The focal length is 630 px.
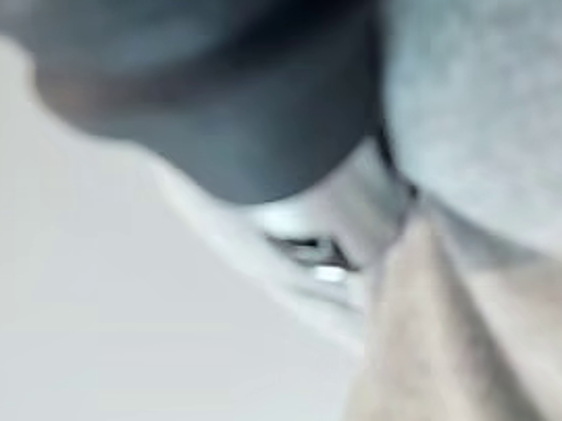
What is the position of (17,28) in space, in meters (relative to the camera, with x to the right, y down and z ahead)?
(-0.031, -0.022, 0.077)

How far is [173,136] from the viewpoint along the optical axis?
8.3 cm

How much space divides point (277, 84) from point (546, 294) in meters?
0.04

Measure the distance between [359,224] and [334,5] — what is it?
0.109 feet

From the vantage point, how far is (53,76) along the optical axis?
0.280ft

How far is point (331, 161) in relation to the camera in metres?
0.08

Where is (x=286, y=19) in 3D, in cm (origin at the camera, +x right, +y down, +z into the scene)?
(0.1, -2.0, 6.4)

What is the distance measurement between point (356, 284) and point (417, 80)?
35 mm

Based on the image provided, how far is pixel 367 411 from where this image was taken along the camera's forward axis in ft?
0.30

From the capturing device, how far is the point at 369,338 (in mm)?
96

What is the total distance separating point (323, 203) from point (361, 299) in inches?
0.80

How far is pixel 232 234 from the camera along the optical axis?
9.7 centimetres

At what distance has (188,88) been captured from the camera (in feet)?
0.24

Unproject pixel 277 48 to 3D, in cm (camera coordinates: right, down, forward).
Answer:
(0.0, -1.7, 6.6)

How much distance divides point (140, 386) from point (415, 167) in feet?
1.98

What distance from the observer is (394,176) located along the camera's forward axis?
8.3cm

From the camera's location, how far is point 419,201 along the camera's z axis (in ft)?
0.27
